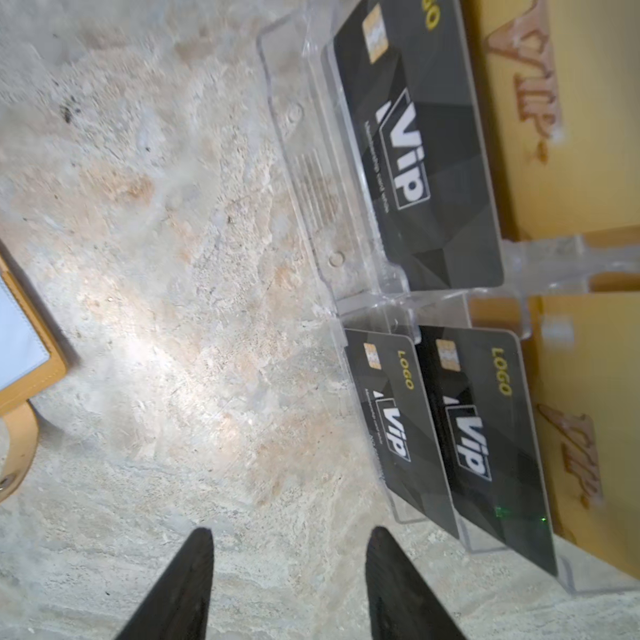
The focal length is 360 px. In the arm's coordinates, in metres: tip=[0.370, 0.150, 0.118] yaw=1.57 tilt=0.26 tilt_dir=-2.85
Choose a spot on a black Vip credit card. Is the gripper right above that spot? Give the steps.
Black Vip credit card: pixel (398, 45)
Spot straight below the gripper: (301, 393)
Gap right in the picture ~ 0.030 m
Gap up in the picture ~ 0.127 m
Picture right, in the arm's axes = (cos(yaw), sin(yaw)) = (cos(1.57), sin(1.57)) = (0.001, 1.000)
Picture up, in the arm's axes = (-sin(yaw), cos(yaw)) = (-1.000, 0.001)
Move = gap right * picture right + gap up * picture up = 0.030 * (0.001, 1.000) + 0.127 * (-1.000, 0.001) = (-0.127, 0.030) m
Goal = tip + move = (0.370, 0.150) + (-0.127, 0.030) = (0.243, 0.180) m
Distance to move = sqrt((-0.127)**2 + 0.030**2) = 0.130 m
Lined up (within 0.02 m)? 0.130 >= 0.02, so no
